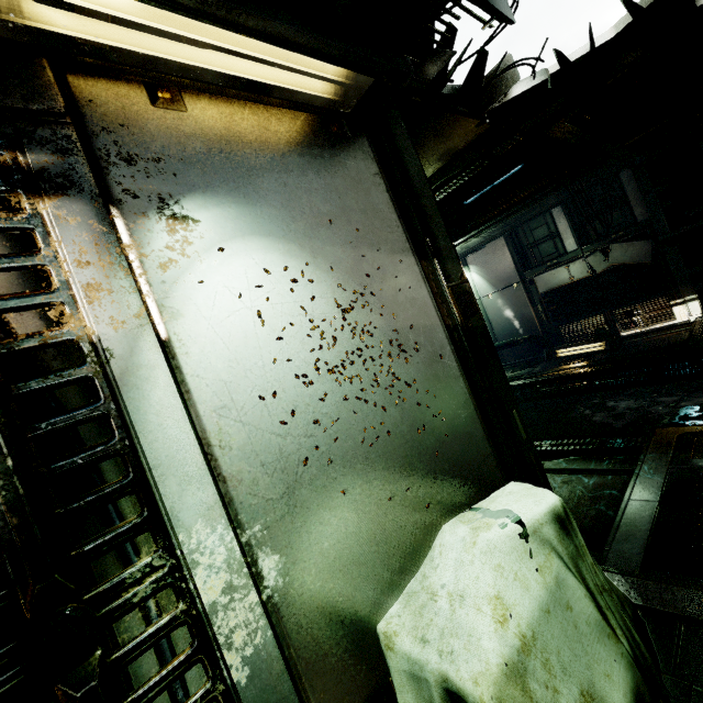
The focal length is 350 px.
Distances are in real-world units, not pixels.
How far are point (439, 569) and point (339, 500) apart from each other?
47cm

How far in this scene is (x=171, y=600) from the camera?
108cm

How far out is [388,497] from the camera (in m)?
1.66

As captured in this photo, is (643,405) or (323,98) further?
(643,405)

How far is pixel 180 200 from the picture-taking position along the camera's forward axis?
1.41 metres

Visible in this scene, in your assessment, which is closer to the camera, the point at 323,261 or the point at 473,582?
the point at 473,582

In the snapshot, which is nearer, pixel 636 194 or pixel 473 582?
pixel 473 582

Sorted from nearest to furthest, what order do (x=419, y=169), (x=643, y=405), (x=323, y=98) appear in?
(x=323, y=98) < (x=419, y=169) < (x=643, y=405)

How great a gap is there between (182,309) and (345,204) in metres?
1.12

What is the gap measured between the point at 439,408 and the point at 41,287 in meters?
1.83

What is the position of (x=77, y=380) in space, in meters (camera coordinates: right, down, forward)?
(-0.84, 0.09, 1.07)

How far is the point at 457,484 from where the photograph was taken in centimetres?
197

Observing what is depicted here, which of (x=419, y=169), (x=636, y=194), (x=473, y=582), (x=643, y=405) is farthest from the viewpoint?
(x=636, y=194)

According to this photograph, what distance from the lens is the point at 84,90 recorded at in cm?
129

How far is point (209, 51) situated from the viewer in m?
1.48

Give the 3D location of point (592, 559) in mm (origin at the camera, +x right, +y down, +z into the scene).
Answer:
(857, 740, 1249)

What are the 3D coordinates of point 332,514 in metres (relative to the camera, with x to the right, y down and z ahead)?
(-0.08, 0.68, 1.47)

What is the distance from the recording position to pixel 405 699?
1.09m

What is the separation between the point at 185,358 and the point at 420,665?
124 cm

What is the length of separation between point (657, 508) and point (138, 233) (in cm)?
456

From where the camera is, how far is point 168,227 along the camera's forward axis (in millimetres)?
1352

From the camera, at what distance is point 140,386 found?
3.75 ft

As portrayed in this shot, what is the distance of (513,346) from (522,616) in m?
12.7
